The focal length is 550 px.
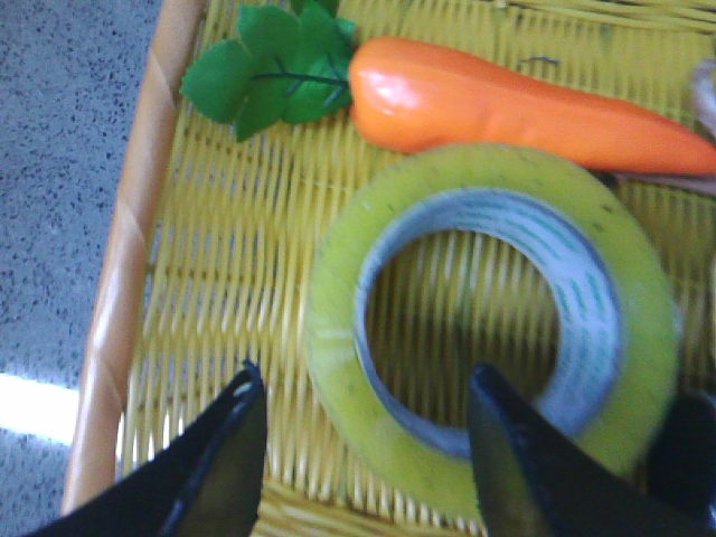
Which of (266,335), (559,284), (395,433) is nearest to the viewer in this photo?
(395,433)

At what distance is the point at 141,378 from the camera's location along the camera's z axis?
16.8 centimetres

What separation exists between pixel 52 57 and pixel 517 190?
0.218 m

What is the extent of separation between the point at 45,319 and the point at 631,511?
230 millimetres

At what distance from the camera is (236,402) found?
3.83 inches

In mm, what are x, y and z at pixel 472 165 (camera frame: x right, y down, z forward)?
(36, -30, 176)

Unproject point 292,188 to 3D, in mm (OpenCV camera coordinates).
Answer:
(-29, -28, 227)

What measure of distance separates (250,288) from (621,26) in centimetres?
19.2

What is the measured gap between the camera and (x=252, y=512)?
0.101 m

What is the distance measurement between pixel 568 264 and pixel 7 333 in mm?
221

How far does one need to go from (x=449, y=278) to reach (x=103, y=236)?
147 millimetres

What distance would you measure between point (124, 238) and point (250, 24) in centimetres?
8.1

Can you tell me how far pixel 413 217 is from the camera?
0.176 metres

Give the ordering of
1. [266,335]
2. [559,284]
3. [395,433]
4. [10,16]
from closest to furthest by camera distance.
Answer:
[395,433] < [559,284] < [266,335] < [10,16]

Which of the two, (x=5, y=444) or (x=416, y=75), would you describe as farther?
(x=5, y=444)

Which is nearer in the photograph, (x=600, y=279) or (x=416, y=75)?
(x=600, y=279)

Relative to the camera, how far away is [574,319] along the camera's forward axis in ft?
0.607

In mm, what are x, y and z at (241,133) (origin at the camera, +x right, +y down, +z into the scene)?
(-44, -45, 200)

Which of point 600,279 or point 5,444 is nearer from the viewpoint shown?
point 600,279

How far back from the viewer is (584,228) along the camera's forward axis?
0.566ft

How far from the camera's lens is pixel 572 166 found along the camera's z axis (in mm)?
178

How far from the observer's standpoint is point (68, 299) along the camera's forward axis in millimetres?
230

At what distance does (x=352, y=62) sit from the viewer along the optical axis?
0.663 feet
